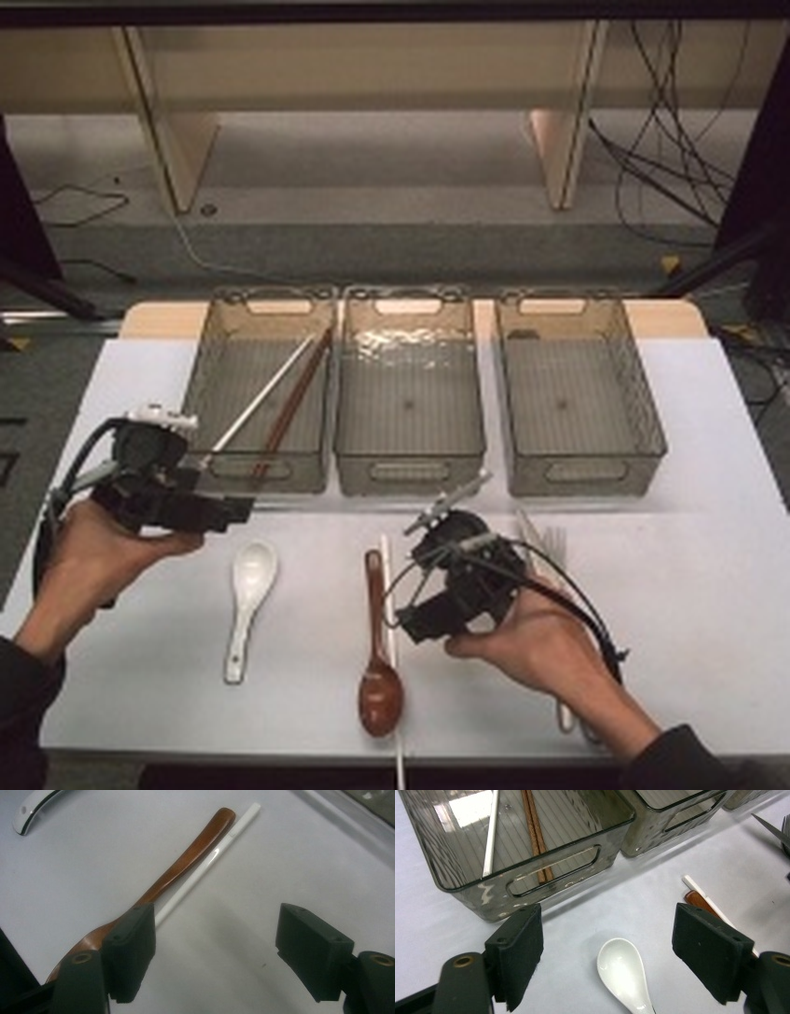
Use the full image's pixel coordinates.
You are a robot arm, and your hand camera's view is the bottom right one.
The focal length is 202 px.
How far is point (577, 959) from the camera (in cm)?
19.3
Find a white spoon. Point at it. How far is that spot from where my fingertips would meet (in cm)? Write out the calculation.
Where the fingertips would meet: at (610, 913), depth ≈ 11.2 cm
White spoon: at (623, 969), depth ≈ 19.4 cm
Ahead = object depth − fingertip depth = 19.4 − 11.2 = 8.2 cm
Right of the fingertips ≈ 2.0 cm
Down from the fingertips ≈ 5.9 cm
Distance = √(ahead² + right² + down²) = √(8.2² + 2.0² + 5.9²) = 10.3 cm
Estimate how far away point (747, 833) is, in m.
0.283
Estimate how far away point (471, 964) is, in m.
0.062
